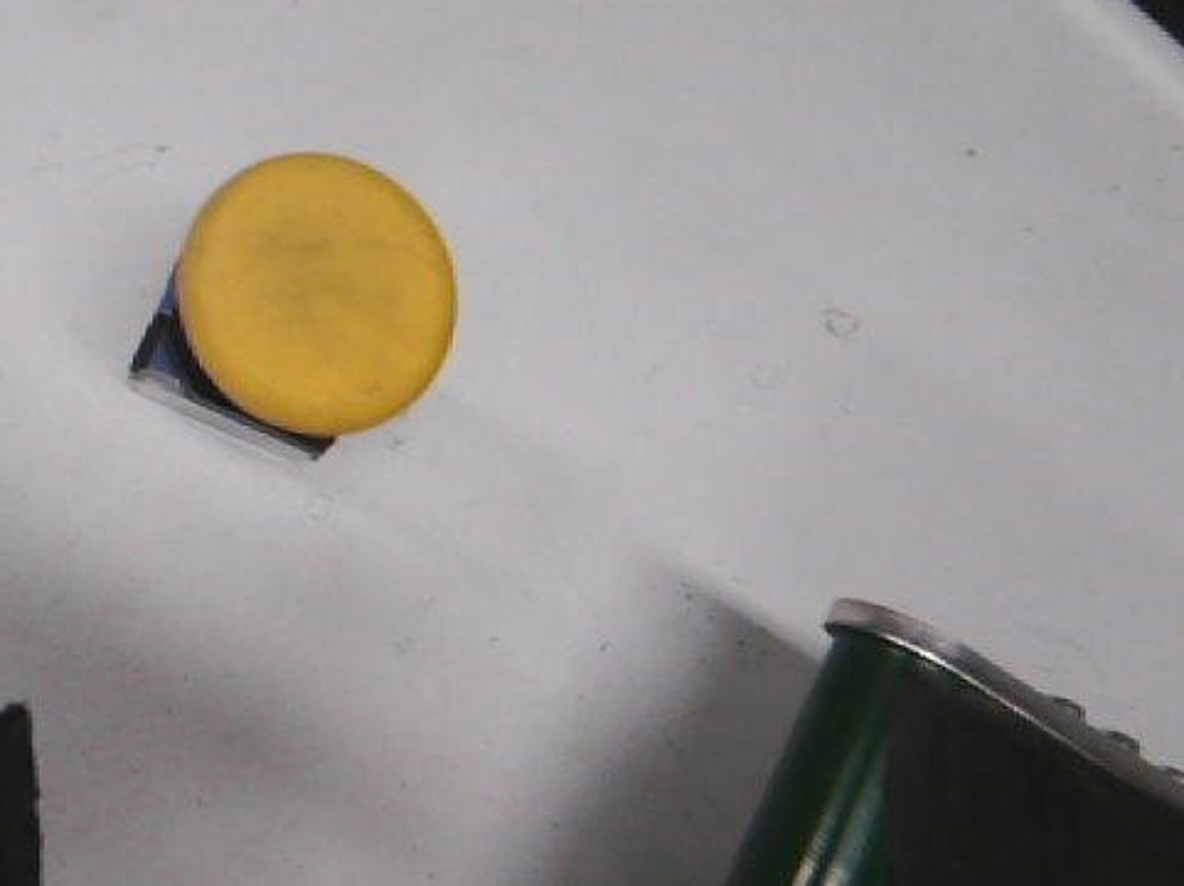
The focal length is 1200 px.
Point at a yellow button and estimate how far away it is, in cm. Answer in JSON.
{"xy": [316, 274], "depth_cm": 16.3}
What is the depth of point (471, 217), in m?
0.249
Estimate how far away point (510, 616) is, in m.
0.248
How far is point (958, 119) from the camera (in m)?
0.288
